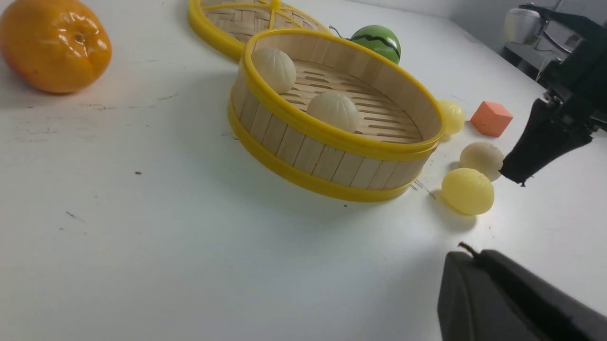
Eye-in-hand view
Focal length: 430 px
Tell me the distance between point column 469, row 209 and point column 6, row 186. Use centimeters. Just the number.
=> 39.1
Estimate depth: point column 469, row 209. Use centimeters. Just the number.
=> 43.1
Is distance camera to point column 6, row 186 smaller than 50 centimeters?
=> yes
